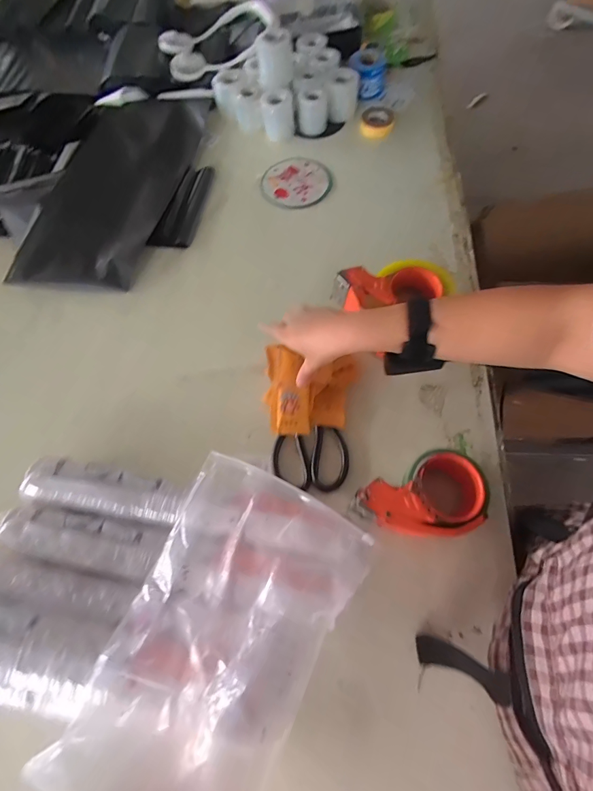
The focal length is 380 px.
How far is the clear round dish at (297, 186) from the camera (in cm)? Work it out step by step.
Endpoints: (260, 183), (333, 183)
Actual size ≈ 14.5 cm
Apparent size = 333 - 260 = 73 px
Depth = focal length × actual size / apparent size = 380 × 14.5 / 73 = 75.5 cm
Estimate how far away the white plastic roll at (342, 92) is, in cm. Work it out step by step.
Endpoints: (342, 67), (342, 124)
Actual size ≈ 11.8 cm
Apparent size = 124 - 67 = 57 px
Depth = focal length × actual size / apparent size = 380 × 11.8 / 57 = 78.7 cm
